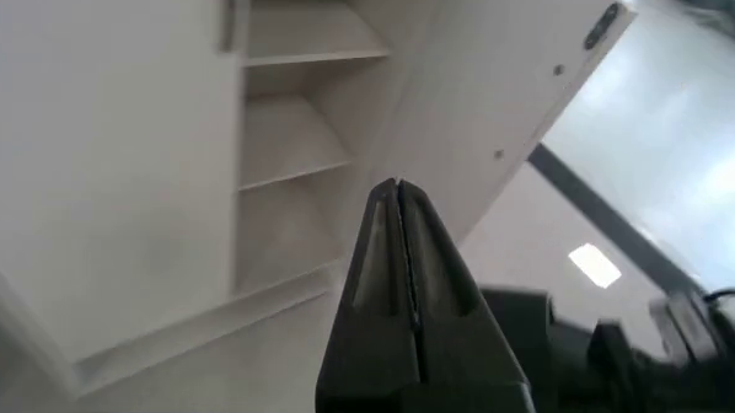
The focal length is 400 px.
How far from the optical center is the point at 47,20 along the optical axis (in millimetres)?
287

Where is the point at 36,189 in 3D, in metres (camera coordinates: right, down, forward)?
(-0.292, -0.015, 0.349)

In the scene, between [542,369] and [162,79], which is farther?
[162,79]

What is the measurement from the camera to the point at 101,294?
1.507 feet

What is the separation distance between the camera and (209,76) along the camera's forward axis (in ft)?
1.268

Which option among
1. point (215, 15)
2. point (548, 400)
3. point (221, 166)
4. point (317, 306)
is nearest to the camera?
point (548, 400)

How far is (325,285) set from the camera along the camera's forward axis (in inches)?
32.13

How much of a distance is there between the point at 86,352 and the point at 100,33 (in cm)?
40.0

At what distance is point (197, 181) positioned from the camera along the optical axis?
45.3cm

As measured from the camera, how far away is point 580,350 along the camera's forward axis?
1.069 ft

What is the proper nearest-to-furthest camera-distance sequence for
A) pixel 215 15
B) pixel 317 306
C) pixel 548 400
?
pixel 548 400
pixel 215 15
pixel 317 306

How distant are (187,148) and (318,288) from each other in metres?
0.463

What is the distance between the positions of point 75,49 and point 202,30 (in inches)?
3.90

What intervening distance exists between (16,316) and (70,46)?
295 mm

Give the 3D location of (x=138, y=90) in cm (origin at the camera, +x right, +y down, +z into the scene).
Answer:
(-20.4, -10.3, 35.4)

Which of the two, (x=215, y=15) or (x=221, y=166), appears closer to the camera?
(x=215, y=15)

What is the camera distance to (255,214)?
0.710 m

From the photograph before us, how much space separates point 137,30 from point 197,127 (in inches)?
4.23

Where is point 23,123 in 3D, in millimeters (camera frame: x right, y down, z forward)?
(-273, -66, 315)

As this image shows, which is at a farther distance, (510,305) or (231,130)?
(231,130)

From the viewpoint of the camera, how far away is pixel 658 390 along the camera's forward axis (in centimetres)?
26.2

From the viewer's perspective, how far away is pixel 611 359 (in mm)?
295

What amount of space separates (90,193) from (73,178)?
2.3 centimetres
